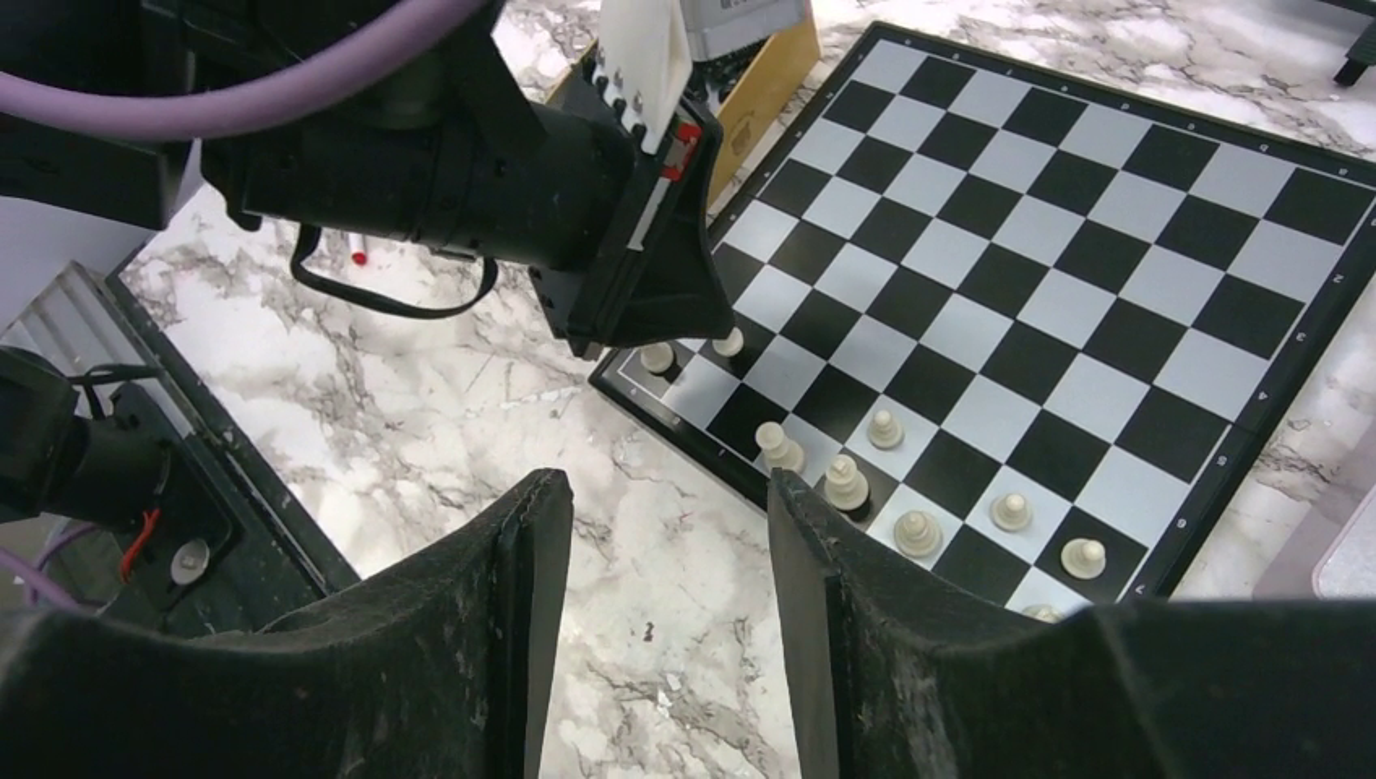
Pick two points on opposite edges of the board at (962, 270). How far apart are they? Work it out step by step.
True size ≈ 28.0 cm
Edges: (772, 150), (1255, 456)
Size in the image = sqrt((1255 - 772)^2 + (456 - 150)^2) = 572 px
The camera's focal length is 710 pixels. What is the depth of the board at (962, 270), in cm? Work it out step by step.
Depth = focal length * true size / size in the image = 710 * 28.0 / 572 = 34.8 cm
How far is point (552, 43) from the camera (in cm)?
54.4
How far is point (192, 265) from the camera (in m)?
0.58
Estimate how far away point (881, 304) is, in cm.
35.7
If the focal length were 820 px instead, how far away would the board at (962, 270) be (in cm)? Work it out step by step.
Depth = focal length * true size / size in the image = 820 * 28.0 / 572 = 40.1 cm
